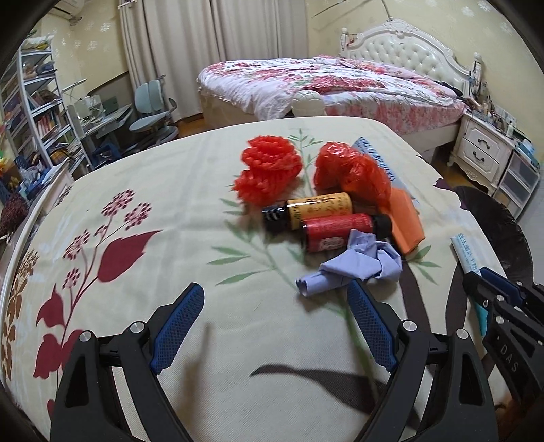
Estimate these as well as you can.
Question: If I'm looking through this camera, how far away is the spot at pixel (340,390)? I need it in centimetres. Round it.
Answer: 9

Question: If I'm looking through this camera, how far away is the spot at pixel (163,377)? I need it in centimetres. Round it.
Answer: 9

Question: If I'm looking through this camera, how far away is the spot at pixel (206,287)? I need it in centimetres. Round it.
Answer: 14

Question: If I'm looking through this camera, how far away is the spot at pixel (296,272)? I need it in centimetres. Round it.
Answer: 14

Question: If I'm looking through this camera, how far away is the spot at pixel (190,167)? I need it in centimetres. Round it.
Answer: 26

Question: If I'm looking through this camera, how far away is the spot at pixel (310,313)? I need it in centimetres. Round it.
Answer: 12

